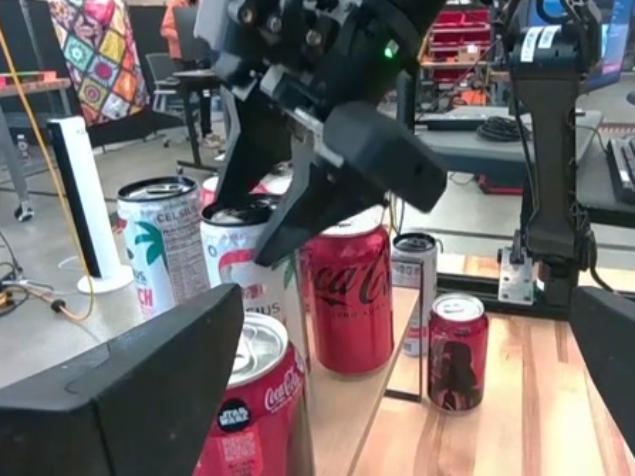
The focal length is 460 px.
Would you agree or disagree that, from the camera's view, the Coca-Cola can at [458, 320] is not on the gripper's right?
Disagree

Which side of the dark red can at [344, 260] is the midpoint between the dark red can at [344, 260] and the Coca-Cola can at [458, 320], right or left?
Right

